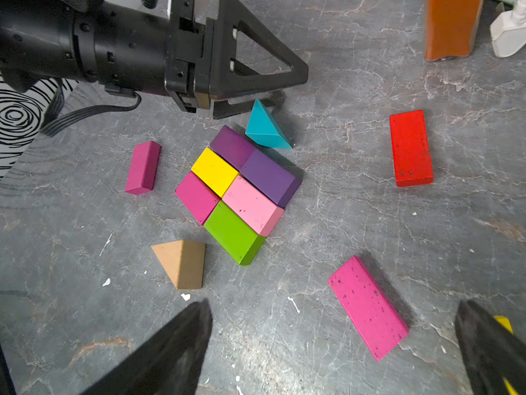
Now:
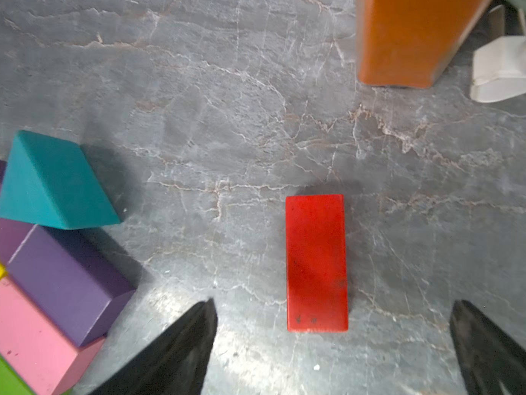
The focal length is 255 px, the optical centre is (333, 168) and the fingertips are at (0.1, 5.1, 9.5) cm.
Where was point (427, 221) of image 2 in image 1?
[478, 124]
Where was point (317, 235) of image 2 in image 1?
[408, 130]
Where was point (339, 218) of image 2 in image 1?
[421, 121]
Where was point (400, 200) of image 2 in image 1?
[458, 115]
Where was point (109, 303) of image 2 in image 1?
[293, 180]
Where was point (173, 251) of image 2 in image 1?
[322, 161]
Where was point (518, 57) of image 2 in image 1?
[511, 18]
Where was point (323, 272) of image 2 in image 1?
[414, 149]
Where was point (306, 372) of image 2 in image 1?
[408, 216]
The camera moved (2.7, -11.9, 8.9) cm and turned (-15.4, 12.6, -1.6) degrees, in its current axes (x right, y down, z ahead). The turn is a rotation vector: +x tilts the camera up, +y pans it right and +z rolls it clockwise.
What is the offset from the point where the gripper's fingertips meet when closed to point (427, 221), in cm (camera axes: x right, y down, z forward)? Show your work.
Same point in image 1: (478, 124)
Lens distortion: small
Without the rotation = (478, 124) rotated by (15.4, -12.6, 1.6) degrees = (421, 60)
Parallax in y = 60 - 221 = -161 px
Pixels from centre = 60 - 168 = -108 px
Depth = (focal length · move down - pixels from centre · move ahead) / parallax = (255 · (-11.9) - (-108) · 8.9) / (-161) = (-3034.5 - (-961.2)) / (-161) = -2073.3 / (-161) = 12.9 cm
Right of the camera ≈ 4.8 cm
Down from the camera ≈ 2.5 cm
Offset = (right, down, depth) - fingertips = (4.8, 2.5, 12.9) - (0.1, 5.1, 9.5) = (4.7, -2.6, 3.4) cm
If I closed now, would that point be between the fingertips? no
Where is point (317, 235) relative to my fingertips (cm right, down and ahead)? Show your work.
Same point in image 1: (408, 130)
Lens distortion: small
Without the rotation = (408, 130) rotated by (15.4, -12.6, 1.6) degrees = (355, 60)
Parallax in y = 60 - 235 = -175 px
Pixels from centre = 60 - 168 = -108 px
Depth = (focal length · move down - pixels from centre · move ahead) / parallax = (255 · (-11.9) - (-108) · 8.9) / (-175) = (-3034.5 - (-961.2)) / (-175) = -2073.3 / (-175) = 11.8 cm
Right of the camera ≈ -0.7 cm
Down from the camera ≈ 2.9 cm
Offset = (right, down, depth) - fingertips = (-0.7, 2.9, 11.8) - (0.1, 5.1, 9.5) = (-0.8, -2.2, 2.3) cm
If I closed now, would that point be between the fingertips? no
